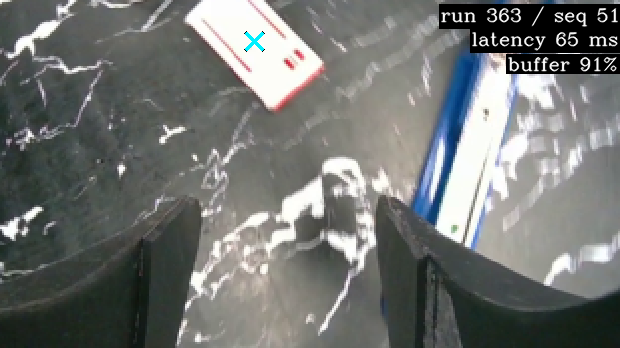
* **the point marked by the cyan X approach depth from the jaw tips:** 12.5 cm
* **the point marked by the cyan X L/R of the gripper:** left
